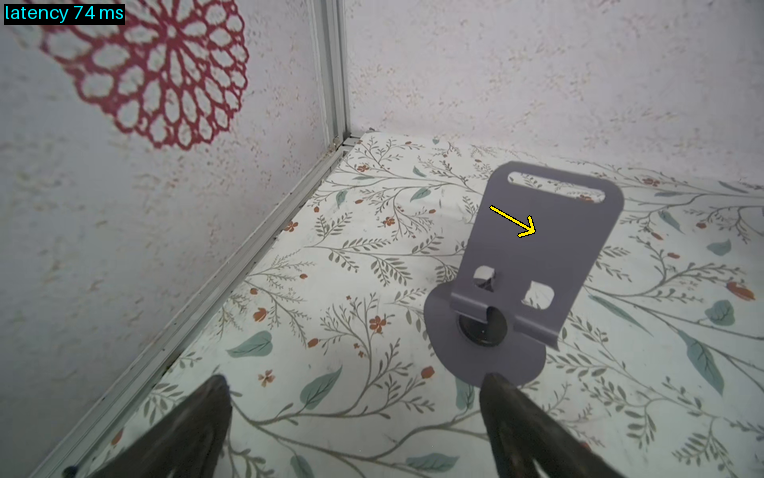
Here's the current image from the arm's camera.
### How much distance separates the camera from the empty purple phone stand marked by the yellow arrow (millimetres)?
136

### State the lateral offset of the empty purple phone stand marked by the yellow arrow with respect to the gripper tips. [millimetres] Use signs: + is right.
91

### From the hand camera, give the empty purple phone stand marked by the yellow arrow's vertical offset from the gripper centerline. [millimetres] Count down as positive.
-29

